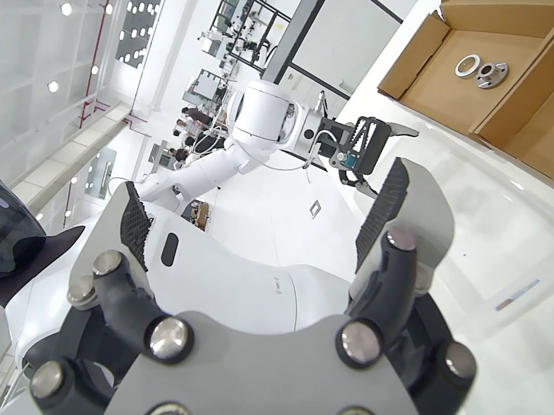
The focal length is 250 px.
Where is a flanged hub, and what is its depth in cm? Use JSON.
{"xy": [491, 73], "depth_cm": 42.5}
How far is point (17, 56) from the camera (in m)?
3.46
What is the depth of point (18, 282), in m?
0.37
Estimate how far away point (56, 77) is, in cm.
438.6
